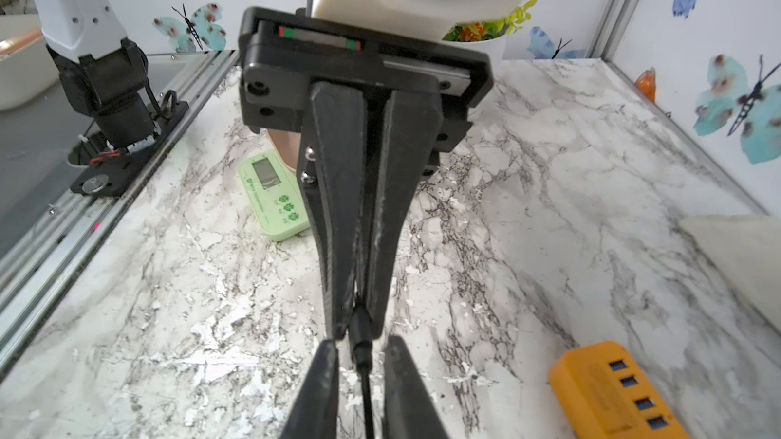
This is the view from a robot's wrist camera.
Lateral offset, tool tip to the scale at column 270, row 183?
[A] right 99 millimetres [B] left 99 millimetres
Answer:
B
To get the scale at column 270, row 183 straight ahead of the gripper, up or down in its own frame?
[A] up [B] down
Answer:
B
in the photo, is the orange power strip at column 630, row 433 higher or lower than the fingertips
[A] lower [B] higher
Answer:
A
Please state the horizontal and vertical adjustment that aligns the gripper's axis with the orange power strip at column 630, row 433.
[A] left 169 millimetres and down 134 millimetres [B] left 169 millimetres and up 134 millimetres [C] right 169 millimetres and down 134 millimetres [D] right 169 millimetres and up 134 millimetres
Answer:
C
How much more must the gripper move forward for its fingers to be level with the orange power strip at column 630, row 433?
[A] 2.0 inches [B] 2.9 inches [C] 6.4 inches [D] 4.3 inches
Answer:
A
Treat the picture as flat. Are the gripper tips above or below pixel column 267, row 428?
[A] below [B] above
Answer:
B
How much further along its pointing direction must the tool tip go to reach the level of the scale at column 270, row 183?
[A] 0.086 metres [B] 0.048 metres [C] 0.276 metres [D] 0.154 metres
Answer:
C
